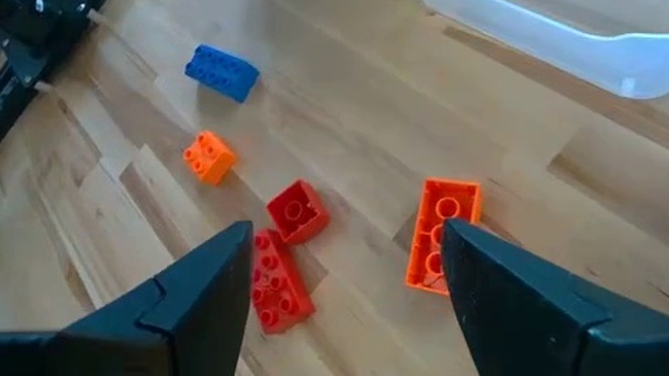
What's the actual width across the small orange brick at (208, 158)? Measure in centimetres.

3.8

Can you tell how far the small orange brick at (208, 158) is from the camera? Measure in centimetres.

36.5

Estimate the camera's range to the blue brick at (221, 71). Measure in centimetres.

39.0

